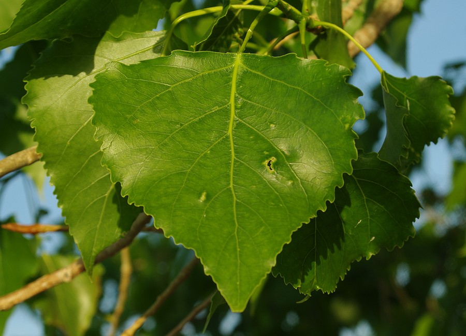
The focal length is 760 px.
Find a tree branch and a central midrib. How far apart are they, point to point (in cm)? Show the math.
Tree branch: pixel (161, 297), depth ≈ 35.0 cm
Central midrib: pixel (232, 164), depth ≈ 22.5 cm
Difference across the image ≈ 6.9 cm
Depth difference = 35.0 - 22.5 = 12.5 cm
Total distance = √(difference across the image² + depth difference²) = √(6.9² + 12.5²) = 14.3 cm
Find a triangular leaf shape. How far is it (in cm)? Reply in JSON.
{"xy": [228, 152], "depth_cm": 22.7}
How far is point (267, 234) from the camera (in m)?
0.216
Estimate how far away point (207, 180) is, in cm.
22.2
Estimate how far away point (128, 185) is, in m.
0.227
